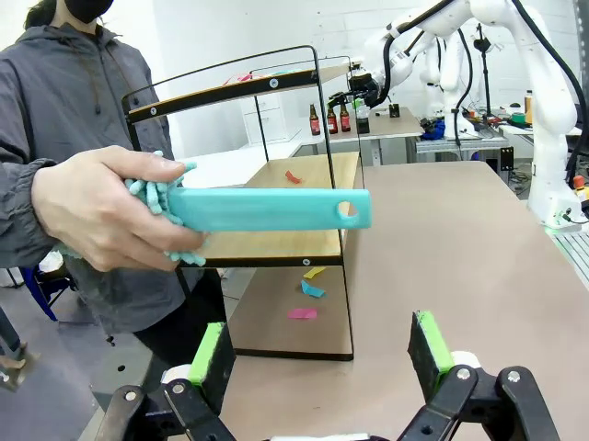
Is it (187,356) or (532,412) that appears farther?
(187,356)

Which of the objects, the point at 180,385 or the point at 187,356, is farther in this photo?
the point at 187,356

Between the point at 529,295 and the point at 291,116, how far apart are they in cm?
213.4

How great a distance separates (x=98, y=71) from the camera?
42.7cm

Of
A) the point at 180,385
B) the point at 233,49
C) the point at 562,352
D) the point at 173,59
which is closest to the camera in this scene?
the point at 180,385

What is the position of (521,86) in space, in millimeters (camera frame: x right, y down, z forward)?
(2092, -1317, 2468)

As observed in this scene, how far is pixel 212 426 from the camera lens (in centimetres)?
7.8

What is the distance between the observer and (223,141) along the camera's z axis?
8.327 feet

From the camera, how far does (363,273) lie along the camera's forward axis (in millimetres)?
567

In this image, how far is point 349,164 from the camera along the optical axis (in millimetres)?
576

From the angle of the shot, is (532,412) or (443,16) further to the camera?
(443,16)

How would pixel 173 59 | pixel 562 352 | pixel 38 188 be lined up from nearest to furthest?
pixel 38 188
pixel 562 352
pixel 173 59

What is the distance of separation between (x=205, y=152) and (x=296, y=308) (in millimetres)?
2085

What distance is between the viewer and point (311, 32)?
109.56 inches

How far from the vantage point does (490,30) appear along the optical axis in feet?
7.605

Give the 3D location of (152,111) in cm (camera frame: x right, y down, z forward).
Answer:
(-14.8, -11.5, 30.0)

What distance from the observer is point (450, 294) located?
1.548 ft

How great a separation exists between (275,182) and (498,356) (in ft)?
1.428

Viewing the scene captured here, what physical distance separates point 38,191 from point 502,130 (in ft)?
6.834

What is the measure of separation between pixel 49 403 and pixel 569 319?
203.5 cm

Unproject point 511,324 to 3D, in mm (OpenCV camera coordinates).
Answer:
(294, 137, 386)

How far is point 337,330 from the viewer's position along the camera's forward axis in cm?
45.5

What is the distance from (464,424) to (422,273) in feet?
0.940
